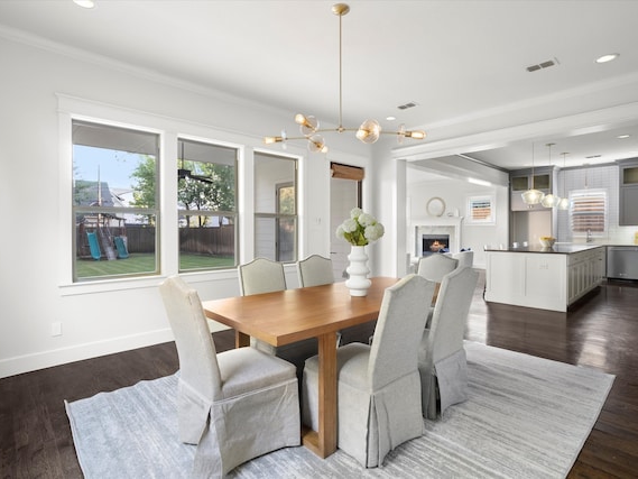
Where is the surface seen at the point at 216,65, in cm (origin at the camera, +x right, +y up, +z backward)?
(-99, 169, -362)

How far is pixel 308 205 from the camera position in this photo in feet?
17.3

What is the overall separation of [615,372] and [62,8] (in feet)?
17.0

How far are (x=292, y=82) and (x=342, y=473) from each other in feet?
11.9

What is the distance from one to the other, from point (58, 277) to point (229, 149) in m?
2.30

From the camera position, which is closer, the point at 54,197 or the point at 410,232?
the point at 54,197

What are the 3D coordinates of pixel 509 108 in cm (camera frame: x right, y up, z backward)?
(242, 167, -467)

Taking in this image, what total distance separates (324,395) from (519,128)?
13.9 feet

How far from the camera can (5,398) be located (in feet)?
8.86

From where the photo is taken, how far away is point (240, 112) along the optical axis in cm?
456

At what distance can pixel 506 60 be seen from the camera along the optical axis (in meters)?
3.46

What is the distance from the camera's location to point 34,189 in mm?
3178

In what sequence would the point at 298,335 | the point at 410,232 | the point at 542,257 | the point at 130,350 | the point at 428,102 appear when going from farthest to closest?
the point at 410,232
the point at 542,257
the point at 428,102
the point at 130,350
the point at 298,335

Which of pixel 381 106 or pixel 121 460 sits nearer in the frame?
pixel 121 460

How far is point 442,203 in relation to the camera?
36.3 ft

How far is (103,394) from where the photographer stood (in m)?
2.73

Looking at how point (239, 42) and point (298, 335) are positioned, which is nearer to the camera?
point (298, 335)

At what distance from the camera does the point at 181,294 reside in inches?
72.2

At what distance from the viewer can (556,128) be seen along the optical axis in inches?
169

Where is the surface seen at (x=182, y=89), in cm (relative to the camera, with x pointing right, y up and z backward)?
(-149, 163, -405)

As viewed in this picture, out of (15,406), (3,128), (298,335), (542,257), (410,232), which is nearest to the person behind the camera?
(298,335)

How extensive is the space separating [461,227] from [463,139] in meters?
6.04

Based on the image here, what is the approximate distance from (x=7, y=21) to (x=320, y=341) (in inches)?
135
